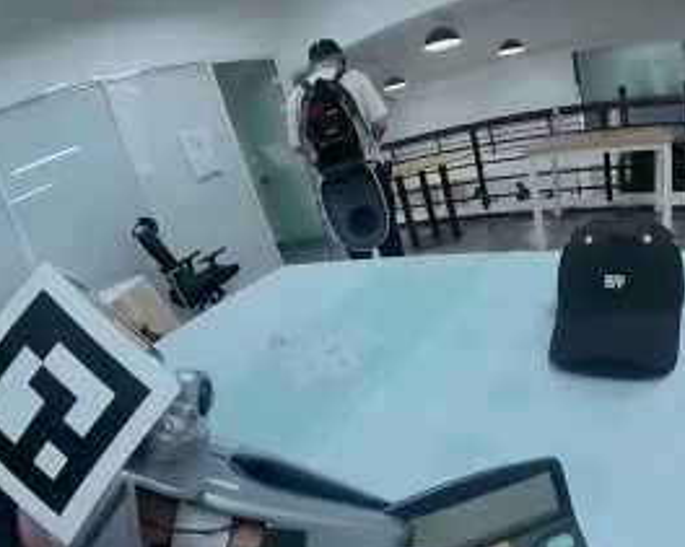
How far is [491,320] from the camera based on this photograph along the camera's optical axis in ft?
1.75

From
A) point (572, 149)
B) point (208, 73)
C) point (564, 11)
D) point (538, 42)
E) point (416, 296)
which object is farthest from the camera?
point (538, 42)

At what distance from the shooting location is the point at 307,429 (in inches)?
17.74

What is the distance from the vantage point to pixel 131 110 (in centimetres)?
347.2

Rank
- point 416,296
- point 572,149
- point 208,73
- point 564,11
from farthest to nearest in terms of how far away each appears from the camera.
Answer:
point 564,11, point 208,73, point 572,149, point 416,296

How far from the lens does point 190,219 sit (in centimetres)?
387.6

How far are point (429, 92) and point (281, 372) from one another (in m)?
8.41

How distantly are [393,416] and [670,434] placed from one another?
0.944 feet

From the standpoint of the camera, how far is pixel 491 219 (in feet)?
12.44

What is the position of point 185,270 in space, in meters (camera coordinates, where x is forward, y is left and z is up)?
(3.239, 1.264, 0.044)

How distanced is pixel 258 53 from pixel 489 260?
4.57m

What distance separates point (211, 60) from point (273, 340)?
13.823 ft

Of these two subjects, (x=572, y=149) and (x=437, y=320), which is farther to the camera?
(x=572, y=149)

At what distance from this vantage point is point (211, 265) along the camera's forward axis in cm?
338.8

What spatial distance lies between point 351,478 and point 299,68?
5.00m

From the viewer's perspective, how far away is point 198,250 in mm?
3919

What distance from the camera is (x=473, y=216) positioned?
406.7cm

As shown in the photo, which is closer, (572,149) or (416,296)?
(416,296)

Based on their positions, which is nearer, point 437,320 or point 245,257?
point 437,320

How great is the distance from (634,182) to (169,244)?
4461mm

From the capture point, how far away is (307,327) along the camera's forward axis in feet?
2.40

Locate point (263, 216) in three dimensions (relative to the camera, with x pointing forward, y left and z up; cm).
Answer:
(452.9, 87.8, 63.5)

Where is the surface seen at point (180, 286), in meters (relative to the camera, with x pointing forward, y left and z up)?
(3.142, 1.274, -0.075)
